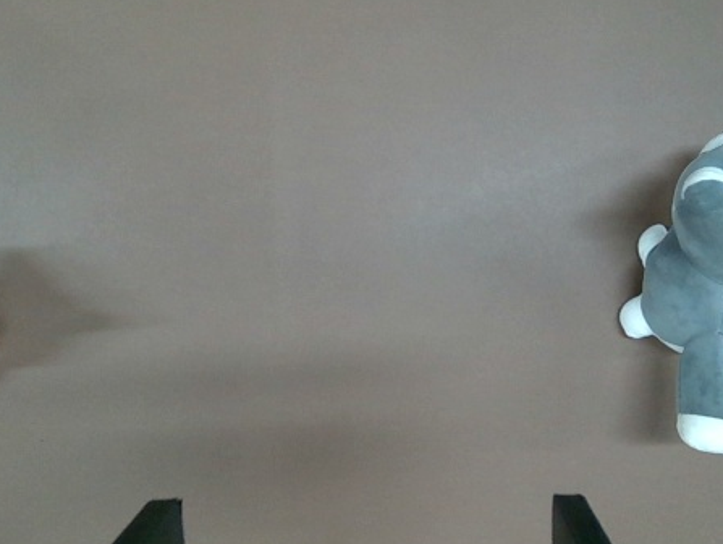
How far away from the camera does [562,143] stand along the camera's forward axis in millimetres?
601

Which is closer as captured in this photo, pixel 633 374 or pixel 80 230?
pixel 633 374

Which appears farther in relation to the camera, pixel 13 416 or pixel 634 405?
pixel 13 416

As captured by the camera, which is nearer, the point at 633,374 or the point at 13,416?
the point at 633,374

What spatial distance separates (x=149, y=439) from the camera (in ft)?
2.097

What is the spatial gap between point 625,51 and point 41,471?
71.5cm

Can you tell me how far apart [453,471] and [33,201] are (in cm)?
49.6

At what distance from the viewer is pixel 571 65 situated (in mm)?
598

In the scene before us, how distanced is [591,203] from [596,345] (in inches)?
5.53

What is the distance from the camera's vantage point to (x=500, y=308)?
0.609 metres

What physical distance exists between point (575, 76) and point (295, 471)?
18.81 inches

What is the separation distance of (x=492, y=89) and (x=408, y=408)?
324mm

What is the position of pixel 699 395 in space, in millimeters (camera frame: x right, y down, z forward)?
(279, 103, 494)

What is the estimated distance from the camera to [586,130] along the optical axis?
1.963ft

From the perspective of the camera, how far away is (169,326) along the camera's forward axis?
0.635 meters

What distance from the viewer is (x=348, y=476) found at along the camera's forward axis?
62.4 centimetres

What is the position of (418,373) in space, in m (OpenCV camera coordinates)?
(0.057, 0.100, 0.617)

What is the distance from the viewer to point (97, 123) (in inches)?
25.07

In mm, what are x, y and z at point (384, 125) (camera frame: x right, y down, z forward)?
(23, -143, 614)

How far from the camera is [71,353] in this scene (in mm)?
644

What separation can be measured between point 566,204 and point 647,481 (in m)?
0.288
